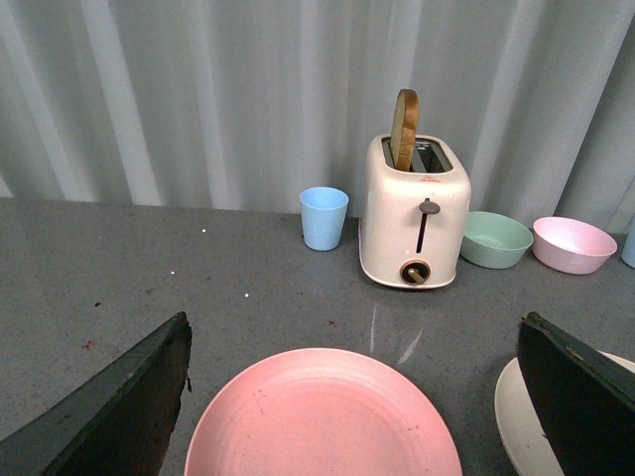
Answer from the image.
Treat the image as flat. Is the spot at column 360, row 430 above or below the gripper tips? below
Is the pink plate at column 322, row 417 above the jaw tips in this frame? no
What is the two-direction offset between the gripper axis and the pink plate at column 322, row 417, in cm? left by 0.3, down by 27.2
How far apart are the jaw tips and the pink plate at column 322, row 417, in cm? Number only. 32.2
